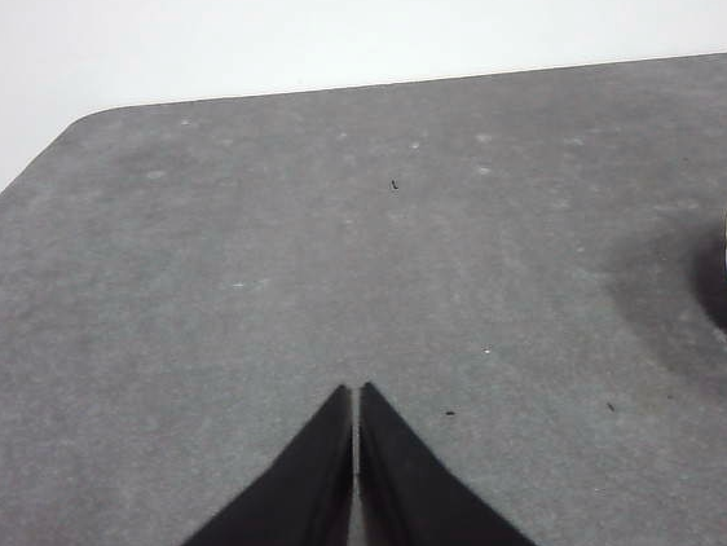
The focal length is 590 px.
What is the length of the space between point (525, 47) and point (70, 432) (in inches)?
25.17

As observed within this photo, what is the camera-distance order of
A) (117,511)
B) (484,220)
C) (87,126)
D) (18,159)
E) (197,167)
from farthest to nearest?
(18,159), (87,126), (197,167), (484,220), (117,511)

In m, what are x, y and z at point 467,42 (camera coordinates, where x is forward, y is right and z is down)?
(0.691, 0.123, -0.273)

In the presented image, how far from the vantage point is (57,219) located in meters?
0.465

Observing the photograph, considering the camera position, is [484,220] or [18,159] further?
[18,159]

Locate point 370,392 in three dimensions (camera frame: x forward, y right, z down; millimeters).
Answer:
(124, 1, 25)

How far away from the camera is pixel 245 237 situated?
16.67 inches

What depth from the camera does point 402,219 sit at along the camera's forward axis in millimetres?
432

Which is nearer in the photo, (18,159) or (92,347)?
(92,347)

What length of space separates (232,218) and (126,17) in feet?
1.138

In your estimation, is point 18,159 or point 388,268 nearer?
point 388,268

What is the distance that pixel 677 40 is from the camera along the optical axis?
0.717m

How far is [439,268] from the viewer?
1.232 ft

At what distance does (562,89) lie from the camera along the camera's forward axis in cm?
65.3

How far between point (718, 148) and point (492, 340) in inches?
12.93

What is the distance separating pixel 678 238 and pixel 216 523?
1.274 feet

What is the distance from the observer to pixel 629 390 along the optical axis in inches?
11.08

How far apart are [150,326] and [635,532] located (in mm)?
264

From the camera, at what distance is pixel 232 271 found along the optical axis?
388mm

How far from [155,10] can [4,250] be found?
0.346 m

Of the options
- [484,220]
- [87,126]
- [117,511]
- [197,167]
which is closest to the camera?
[117,511]

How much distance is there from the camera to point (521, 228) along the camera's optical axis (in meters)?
0.411

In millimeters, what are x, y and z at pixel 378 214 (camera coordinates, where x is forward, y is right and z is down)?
(442, 11, -45)
